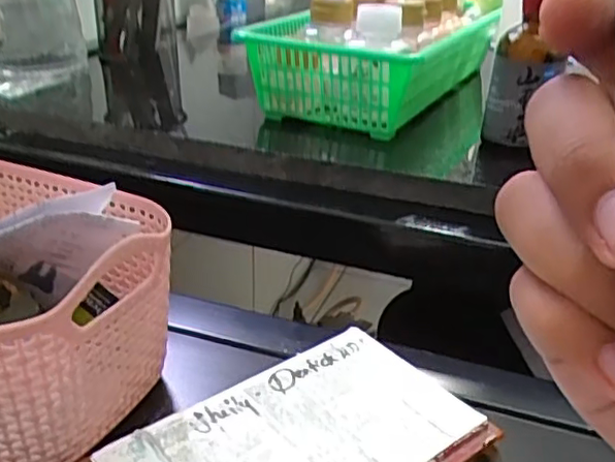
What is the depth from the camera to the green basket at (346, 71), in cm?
49.8
